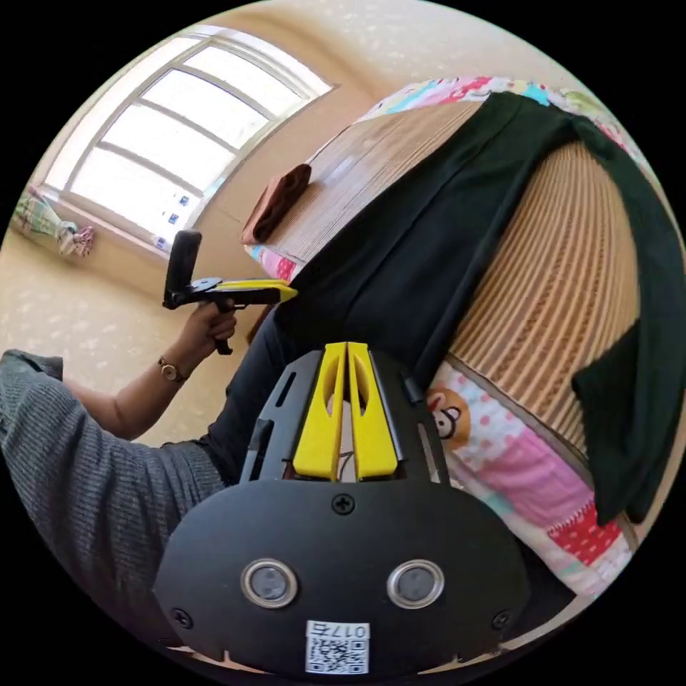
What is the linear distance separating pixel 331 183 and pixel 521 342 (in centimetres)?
60.4

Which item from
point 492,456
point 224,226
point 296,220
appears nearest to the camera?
point 492,456

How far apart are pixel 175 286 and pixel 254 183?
127.7 cm

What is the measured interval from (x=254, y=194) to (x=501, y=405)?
5.066 feet

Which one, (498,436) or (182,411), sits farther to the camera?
(182,411)

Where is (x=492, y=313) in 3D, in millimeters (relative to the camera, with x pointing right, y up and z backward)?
(136, 34, -149)

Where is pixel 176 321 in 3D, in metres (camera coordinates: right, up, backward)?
(-1.153, 0.203, -1.106)

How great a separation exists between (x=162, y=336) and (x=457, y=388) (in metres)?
1.441

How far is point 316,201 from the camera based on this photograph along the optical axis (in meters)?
0.462

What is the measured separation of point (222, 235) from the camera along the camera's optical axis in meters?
1.075

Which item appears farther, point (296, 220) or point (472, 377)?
point (296, 220)

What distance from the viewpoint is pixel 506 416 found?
12.0 cm

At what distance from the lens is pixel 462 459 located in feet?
0.443

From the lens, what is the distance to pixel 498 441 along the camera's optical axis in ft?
0.392

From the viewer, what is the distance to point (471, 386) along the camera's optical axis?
0.477 ft

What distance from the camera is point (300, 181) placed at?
1.695 feet

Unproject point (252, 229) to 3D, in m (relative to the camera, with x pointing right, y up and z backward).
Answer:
(-0.285, 0.389, -0.534)

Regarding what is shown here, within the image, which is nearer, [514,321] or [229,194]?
[514,321]

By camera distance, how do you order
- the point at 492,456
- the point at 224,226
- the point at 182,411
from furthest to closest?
1. the point at 224,226
2. the point at 182,411
3. the point at 492,456

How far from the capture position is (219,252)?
3.715 feet

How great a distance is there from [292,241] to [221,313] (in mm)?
292

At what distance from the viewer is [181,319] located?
115.6 cm

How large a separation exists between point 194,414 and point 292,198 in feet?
3.322
